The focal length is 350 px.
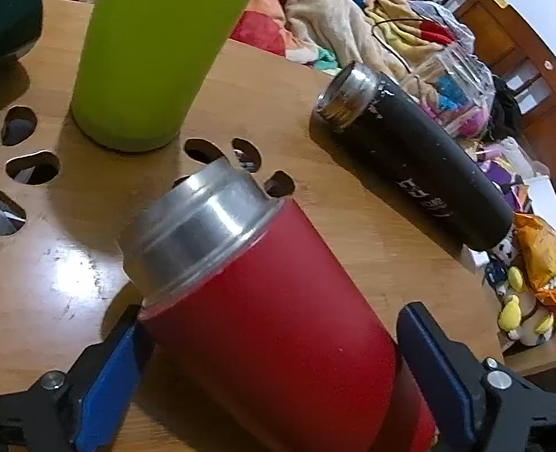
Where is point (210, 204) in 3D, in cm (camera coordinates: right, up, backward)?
(-1.9, 0.6, -9.5)

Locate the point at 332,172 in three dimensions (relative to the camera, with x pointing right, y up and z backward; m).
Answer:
(0.040, 0.039, -0.252)

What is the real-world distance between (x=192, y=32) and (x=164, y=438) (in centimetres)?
15.7

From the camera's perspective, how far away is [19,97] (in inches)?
5.52

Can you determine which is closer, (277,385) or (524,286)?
(277,385)

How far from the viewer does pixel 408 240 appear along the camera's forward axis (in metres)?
0.269

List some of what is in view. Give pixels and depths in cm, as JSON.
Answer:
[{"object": "black flask", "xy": [418, 154], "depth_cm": 25.0}, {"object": "tall green cup", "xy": [173, 17], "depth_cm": 10.8}]

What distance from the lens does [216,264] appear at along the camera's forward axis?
91 millimetres

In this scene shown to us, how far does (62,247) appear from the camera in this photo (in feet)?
0.416

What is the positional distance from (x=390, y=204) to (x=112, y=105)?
0.222 metres

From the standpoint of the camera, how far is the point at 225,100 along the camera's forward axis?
0.228 m

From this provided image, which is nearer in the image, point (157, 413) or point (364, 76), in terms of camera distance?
point (157, 413)

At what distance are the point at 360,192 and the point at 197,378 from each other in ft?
0.646

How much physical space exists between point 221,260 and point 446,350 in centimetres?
6.6

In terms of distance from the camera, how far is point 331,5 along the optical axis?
1.740ft

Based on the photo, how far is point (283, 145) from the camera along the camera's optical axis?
9.30 inches

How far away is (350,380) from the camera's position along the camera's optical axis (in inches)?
3.75

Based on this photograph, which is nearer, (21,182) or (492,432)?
(492,432)
